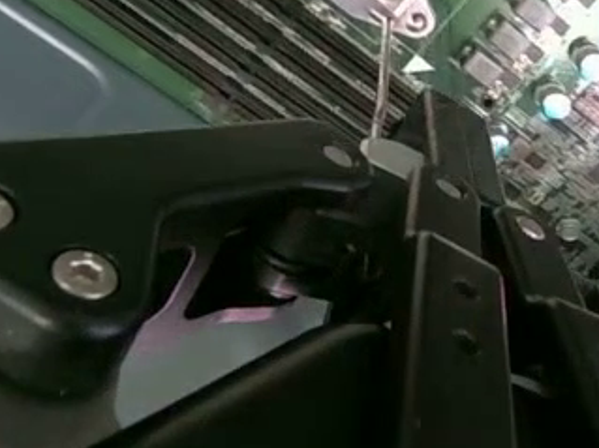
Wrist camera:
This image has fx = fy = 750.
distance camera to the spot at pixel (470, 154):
5.5 in.
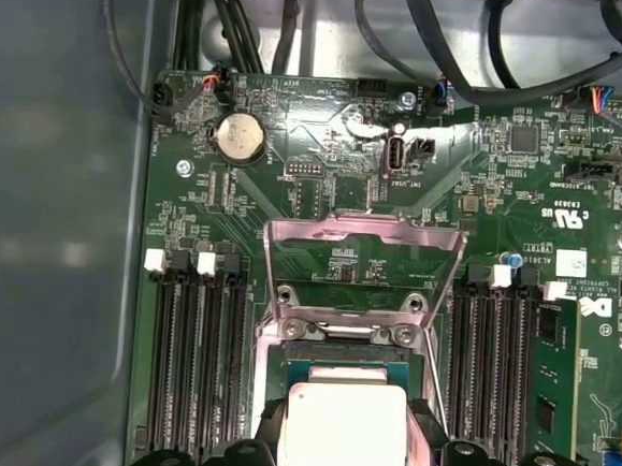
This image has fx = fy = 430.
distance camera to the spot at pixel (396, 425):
5.8 in.
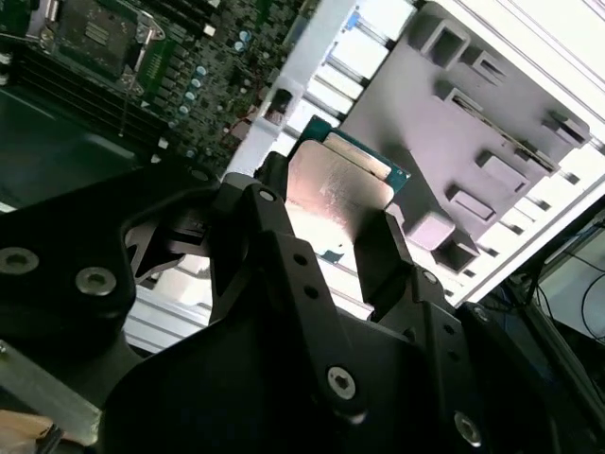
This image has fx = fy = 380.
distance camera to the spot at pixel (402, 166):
14.2 in.
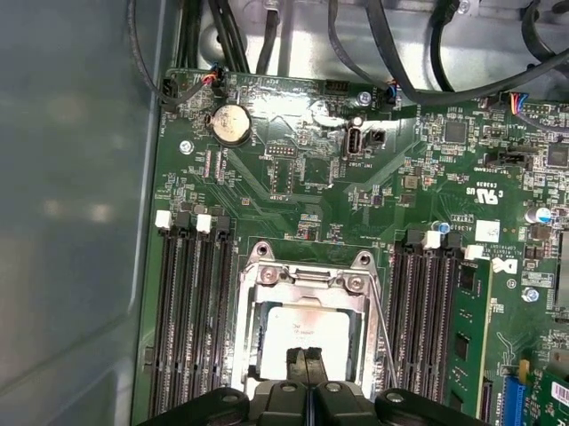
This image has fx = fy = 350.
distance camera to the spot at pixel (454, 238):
6.9 in.
